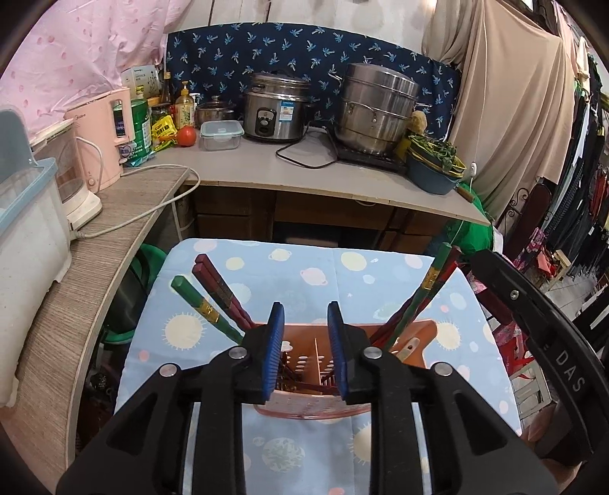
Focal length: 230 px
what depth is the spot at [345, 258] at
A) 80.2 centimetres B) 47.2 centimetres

B

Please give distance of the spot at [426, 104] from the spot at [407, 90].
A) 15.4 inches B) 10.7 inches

A

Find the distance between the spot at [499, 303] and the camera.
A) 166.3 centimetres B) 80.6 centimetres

B

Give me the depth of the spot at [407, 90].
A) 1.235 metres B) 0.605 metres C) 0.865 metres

B

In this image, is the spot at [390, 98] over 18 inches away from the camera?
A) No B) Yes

B

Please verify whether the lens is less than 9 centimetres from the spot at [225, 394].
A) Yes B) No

A

